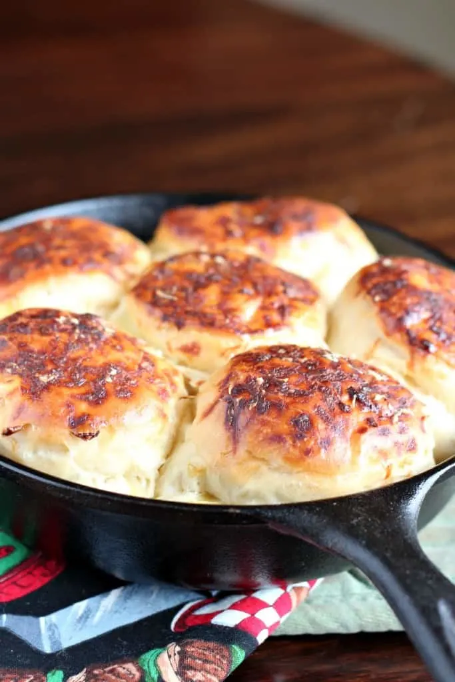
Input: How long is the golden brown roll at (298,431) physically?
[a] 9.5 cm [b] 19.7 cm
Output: [a] 9.5 cm
